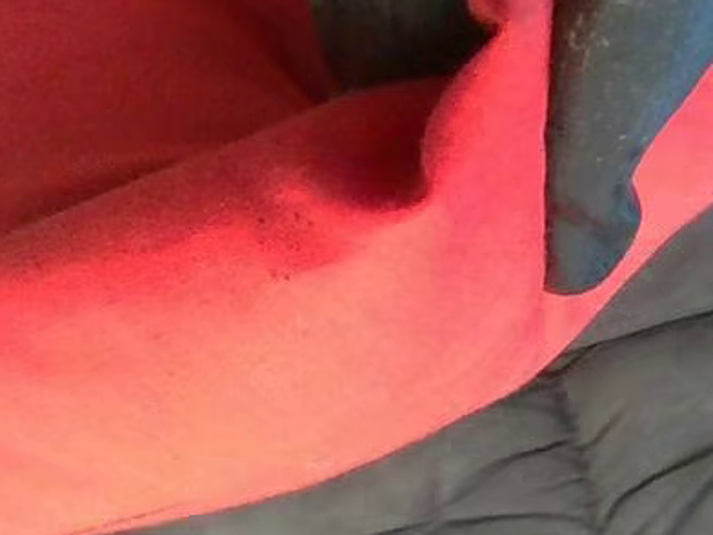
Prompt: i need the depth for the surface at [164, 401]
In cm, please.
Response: It's roughly 7.1 centimetres from the lens.

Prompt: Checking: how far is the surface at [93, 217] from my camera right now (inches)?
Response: 2.7 inches or so.

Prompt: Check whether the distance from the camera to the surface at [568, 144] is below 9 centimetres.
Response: yes

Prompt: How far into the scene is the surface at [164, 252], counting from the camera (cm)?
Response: The surface at [164, 252] sits about 6.3 centimetres away.

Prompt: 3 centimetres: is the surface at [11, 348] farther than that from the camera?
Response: yes

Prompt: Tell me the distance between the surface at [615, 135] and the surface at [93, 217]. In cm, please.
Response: Close to 4.7 centimetres.

